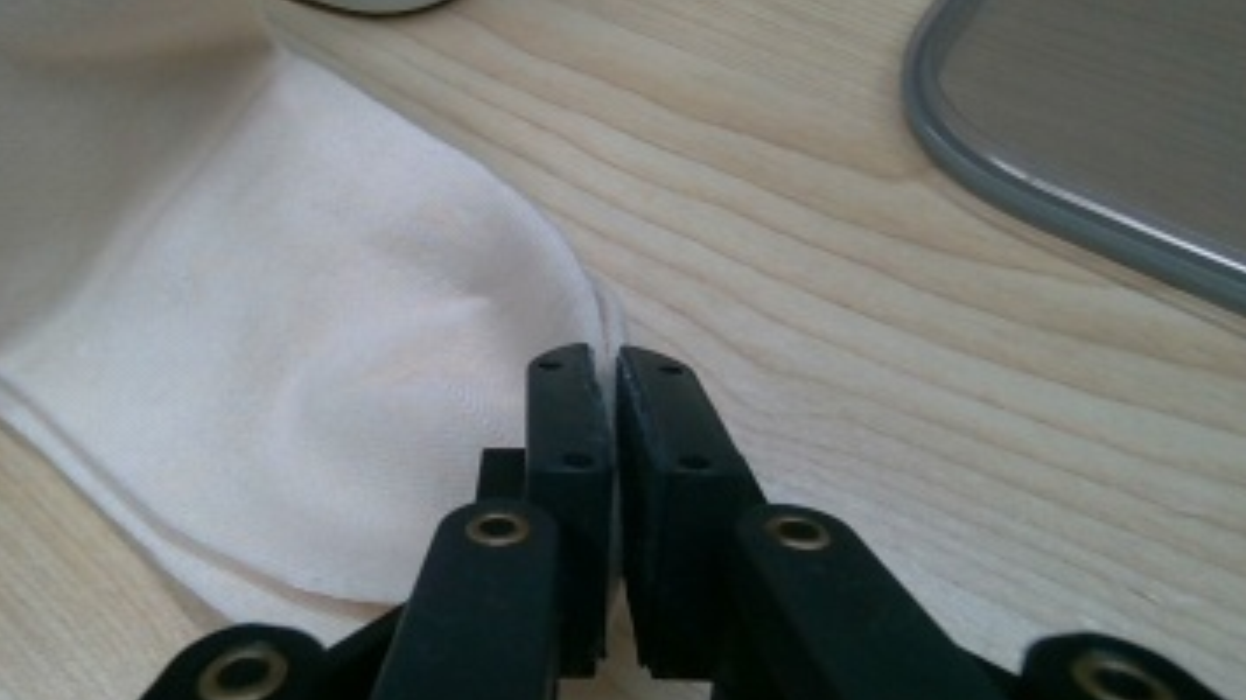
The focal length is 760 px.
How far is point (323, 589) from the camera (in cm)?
9.9
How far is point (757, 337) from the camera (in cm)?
13.5
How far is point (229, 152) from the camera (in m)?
0.148
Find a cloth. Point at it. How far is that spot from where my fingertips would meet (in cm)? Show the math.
Where the fingertips would meet: at (601, 428), depth ~ 11.2 cm
Cloth: at (225, 281), depth ~ 13.2 cm
Ahead = object depth - fingertip depth = 13.2 - 11.2 = 2.0 cm
Right of the fingertips ~ -6.4 cm
Down from the fingertips ~ -2.4 cm
Distance = sqrt(ahead**2 + right**2 + down**2) = sqrt(2.0**2 + (-6.4)**2 + (-2.4)**2) = 7.1 cm
